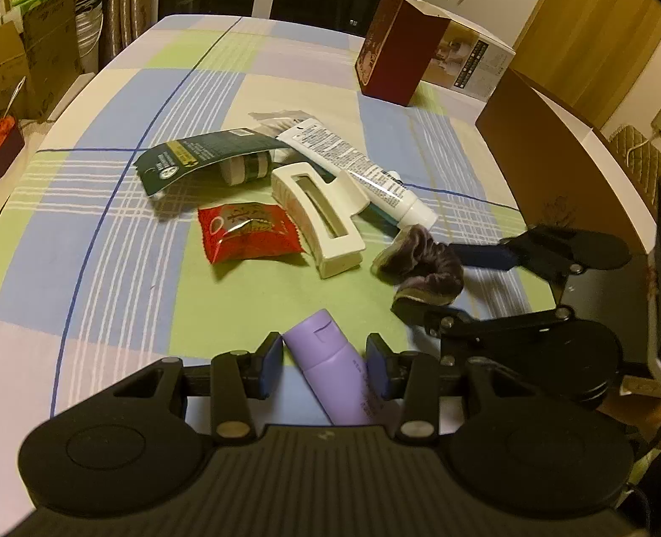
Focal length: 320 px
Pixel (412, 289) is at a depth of 198 mm.
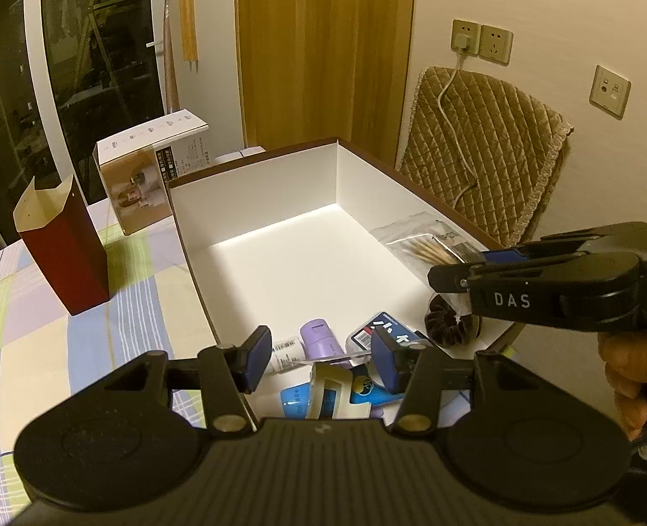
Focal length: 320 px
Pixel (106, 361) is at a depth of 287 mm.
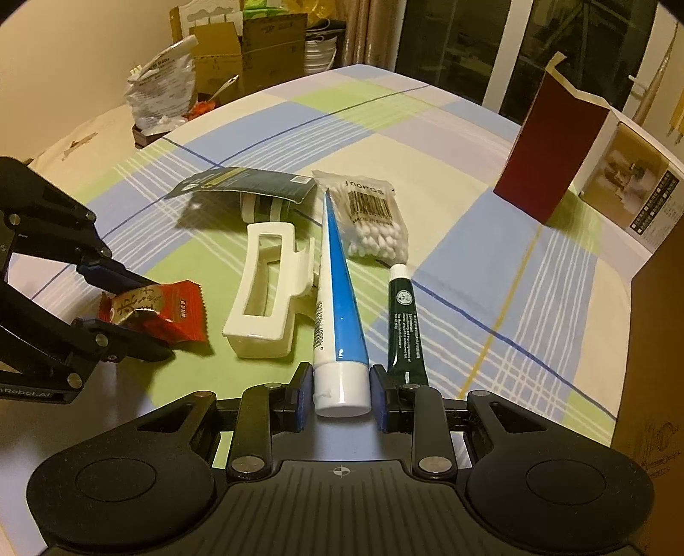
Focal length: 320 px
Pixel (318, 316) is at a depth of 164 mm.
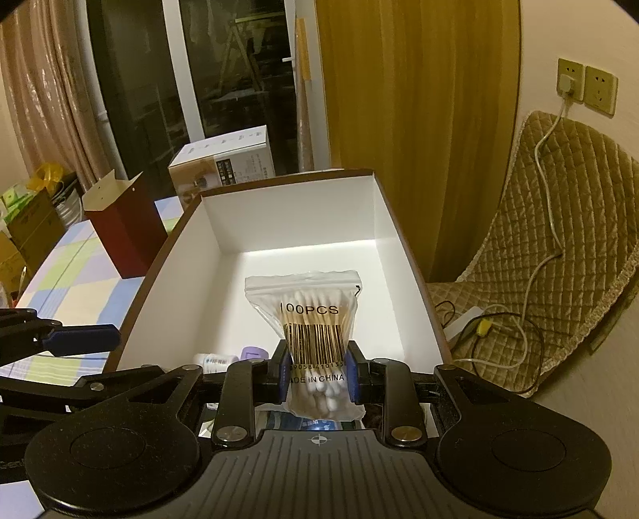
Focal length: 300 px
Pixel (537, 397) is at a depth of 626 mm.
